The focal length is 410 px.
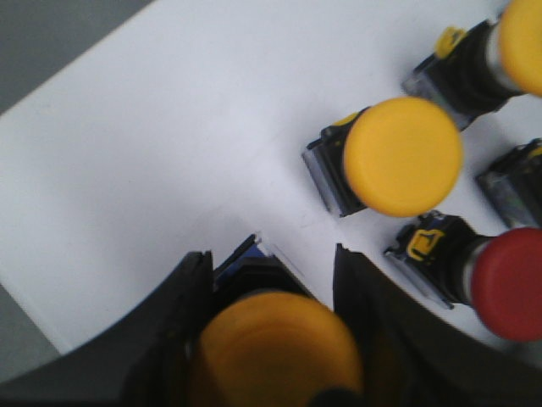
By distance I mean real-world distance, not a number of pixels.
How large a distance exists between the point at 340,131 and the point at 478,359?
0.110 m

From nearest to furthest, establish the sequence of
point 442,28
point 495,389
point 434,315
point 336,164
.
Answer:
point 495,389
point 434,315
point 336,164
point 442,28

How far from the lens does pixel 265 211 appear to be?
203 millimetres

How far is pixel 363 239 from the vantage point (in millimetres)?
209

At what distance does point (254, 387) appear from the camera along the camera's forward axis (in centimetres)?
8.9

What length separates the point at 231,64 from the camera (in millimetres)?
202

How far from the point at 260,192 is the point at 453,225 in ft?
0.287

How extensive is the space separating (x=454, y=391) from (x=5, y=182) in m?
0.197

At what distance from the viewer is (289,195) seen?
0.204 meters

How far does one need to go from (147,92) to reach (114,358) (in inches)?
5.91

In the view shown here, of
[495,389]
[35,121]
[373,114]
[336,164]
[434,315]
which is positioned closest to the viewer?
[495,389]

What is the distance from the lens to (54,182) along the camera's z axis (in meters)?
0.191

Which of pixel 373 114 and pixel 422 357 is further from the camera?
pixel 373 114

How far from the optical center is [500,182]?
19.6 cm

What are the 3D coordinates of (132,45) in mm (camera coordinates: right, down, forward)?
(-65, -65, 196)

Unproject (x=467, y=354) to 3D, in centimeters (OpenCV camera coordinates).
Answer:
(3.3, 2.9, 7.1)

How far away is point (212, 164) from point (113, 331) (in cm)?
12.7

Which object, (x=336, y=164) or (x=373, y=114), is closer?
(x=373, y=114)

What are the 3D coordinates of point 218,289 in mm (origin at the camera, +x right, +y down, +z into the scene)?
(-16, 32, 127)

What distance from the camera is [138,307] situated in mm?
90

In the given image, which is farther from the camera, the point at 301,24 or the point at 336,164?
the point at 301,24

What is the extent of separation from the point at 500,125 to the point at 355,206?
0.336 feet

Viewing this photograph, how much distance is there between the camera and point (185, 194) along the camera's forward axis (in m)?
0.198
